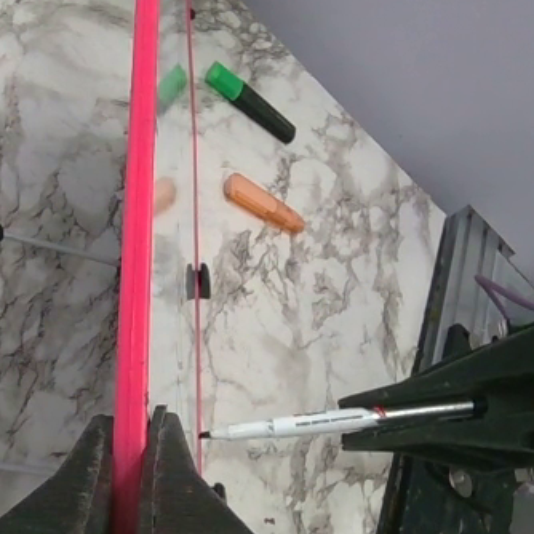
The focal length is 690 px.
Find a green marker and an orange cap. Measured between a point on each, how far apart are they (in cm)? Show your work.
Green marker: at (223, 79), depth ≈ 64.2 cm
Orange cap: at (247, 194), depth ≈ 59.0 cm
Difference in the image plane ≈ 12.0 cm
Depth difference = 64.2 − 59.0 = 5.2 cm
Distance = √(difference in the image plane² + depth difference²) = √(12.0² + 5.2²) = 13.1 cm
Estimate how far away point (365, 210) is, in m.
0.720
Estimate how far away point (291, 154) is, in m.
0.682
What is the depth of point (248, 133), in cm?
65.4
